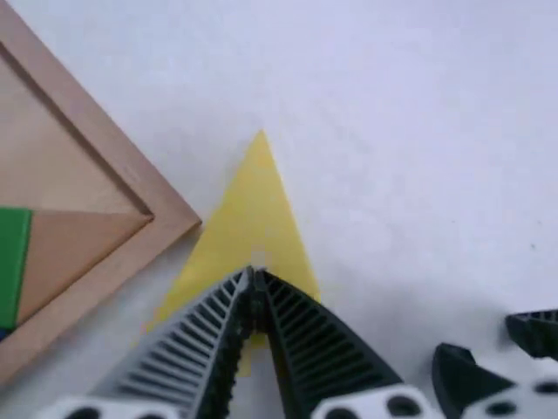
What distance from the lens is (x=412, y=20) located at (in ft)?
0.516

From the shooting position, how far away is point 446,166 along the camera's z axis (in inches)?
5.88

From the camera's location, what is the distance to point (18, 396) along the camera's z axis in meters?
0.119

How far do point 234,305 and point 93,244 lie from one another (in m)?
0.053

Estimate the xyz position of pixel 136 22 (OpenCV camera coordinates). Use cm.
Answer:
(-5.2, -6.9, 14.5)

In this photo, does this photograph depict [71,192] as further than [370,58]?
No

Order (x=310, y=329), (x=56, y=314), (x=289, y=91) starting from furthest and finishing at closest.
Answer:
(x=289, y=91)
(x=56, y=314)
(x=310, y=329)

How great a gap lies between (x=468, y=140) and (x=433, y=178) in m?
0.020

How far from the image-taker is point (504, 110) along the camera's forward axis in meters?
0.153

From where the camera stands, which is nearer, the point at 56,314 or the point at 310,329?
the point at 310,329

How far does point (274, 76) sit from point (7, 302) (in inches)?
4.54

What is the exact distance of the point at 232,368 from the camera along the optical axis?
0.099 meters

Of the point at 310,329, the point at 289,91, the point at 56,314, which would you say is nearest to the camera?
the point at 310,329

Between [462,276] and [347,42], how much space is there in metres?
0.098

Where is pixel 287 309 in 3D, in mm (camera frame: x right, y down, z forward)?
(2, 28, 111)

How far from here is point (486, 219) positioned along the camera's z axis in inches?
5.90

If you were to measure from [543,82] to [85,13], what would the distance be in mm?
177

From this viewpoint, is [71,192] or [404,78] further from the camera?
[404,78]

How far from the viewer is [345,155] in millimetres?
146

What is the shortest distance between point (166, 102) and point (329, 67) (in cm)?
6.1

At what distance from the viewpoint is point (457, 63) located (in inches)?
6.02

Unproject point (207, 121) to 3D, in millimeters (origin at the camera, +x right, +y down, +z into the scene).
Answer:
(-25, -32, 141)

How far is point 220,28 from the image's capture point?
0.486 feet
